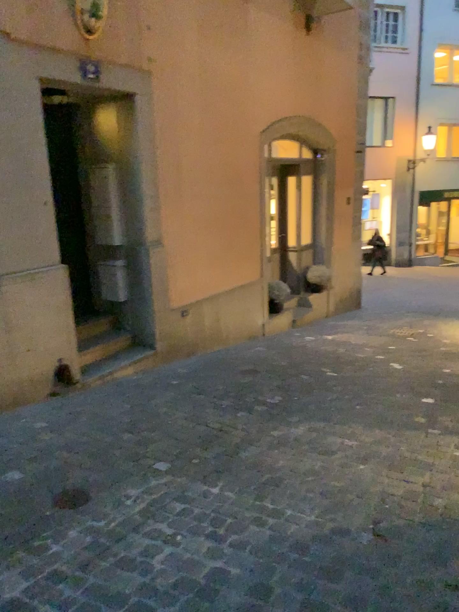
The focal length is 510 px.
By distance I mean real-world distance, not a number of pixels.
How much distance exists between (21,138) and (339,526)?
3.23 meters

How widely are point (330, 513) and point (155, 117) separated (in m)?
3.81

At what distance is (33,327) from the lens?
3834 millimetres

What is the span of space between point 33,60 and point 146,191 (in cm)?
157

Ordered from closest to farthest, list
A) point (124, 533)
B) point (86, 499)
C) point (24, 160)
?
point (124, 533) → point (86, 499) → point (24, 160)

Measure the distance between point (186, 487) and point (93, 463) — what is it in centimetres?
61

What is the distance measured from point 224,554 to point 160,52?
4.24m

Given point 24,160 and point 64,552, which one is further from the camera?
point 24,160

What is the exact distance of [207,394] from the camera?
427 centimetres

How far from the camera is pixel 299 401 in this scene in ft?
13.8

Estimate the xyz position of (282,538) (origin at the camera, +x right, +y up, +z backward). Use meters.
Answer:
(0.24, -1.08, -2.28)

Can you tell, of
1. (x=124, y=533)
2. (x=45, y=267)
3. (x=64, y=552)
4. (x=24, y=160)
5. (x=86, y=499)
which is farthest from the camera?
(x=45, y=267)

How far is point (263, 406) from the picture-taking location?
4.06 metres

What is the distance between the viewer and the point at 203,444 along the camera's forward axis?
329 cm

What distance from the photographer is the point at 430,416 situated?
388 cm

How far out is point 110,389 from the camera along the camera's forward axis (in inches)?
167

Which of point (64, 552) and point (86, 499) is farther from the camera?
point (86, 499)

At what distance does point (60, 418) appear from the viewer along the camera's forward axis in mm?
3594

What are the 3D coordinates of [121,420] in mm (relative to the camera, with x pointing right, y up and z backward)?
(-762, -869, -3613)

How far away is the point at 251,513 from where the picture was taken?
8.13 feet

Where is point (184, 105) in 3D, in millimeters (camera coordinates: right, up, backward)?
(-435, 1899, -4945)

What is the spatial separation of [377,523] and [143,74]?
13.3 feet
